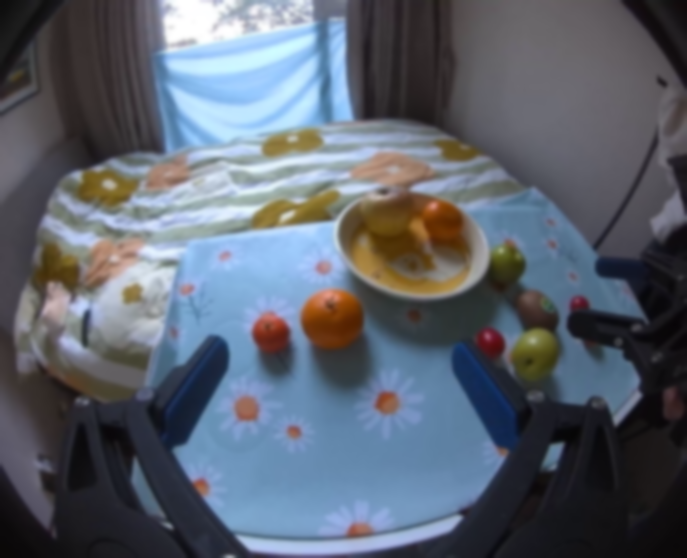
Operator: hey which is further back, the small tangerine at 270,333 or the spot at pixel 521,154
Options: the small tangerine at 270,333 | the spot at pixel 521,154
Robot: the spot at pixel 521,154
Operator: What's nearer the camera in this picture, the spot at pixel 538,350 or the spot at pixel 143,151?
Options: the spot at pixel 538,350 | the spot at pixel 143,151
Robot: the spot at pixel 538,350
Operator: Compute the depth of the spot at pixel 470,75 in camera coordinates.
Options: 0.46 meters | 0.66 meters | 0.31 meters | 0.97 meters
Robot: 0.97 meters
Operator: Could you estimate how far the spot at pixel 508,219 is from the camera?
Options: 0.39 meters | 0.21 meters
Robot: 0.39 meters
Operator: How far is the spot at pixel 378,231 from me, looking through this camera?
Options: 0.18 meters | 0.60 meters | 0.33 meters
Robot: 0.33 meters
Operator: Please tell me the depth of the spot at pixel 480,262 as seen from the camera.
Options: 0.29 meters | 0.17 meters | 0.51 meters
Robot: 0.29 meters
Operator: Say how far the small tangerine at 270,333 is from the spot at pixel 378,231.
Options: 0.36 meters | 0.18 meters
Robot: 0.18 meters
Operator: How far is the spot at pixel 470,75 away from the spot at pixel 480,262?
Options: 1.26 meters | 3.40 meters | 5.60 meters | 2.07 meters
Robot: 1.26 meters
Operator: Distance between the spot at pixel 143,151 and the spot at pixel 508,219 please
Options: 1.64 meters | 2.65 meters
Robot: 1.64 meters
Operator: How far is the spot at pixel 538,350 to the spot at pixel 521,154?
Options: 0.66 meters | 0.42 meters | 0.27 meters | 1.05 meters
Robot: 1.05 meters
